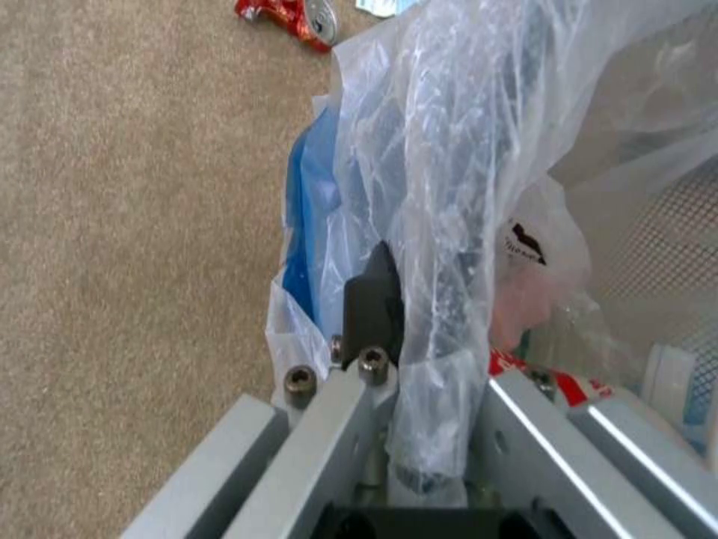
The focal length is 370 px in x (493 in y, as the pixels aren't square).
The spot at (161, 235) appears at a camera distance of 13.8 inches.
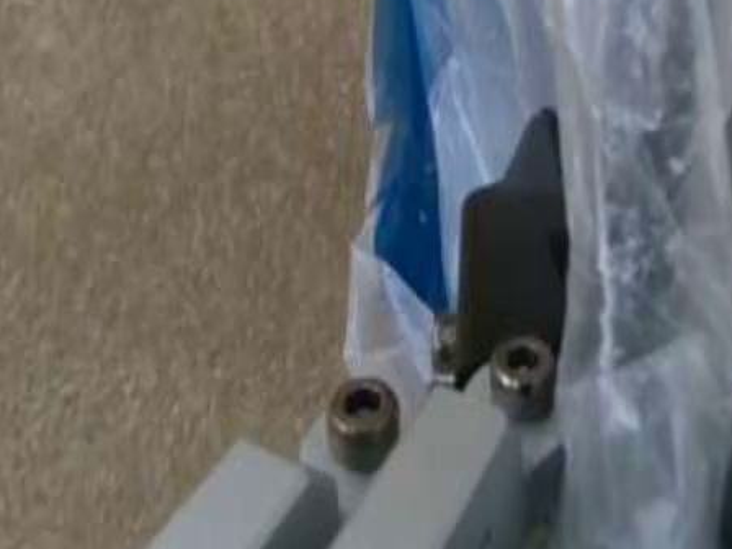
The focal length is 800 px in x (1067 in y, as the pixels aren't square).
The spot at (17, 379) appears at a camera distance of 12.6 inches.
